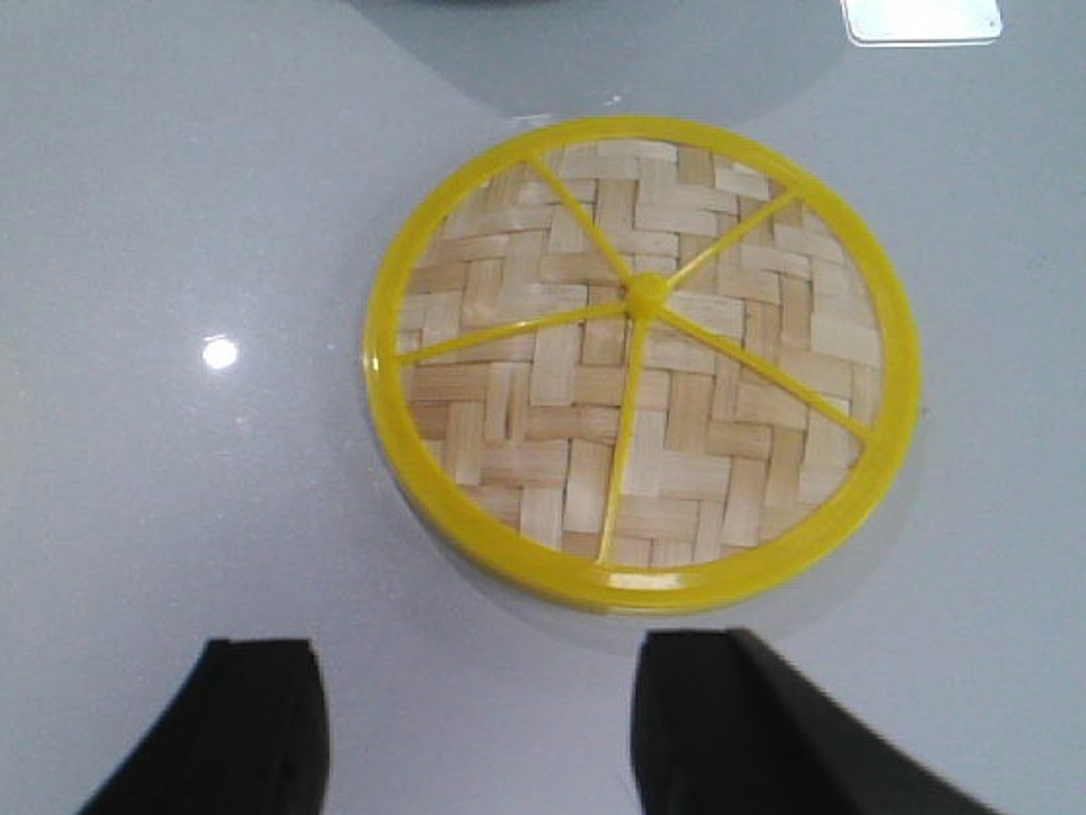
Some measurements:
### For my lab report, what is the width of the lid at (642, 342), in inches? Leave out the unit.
9

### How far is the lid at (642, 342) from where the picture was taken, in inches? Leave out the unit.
14

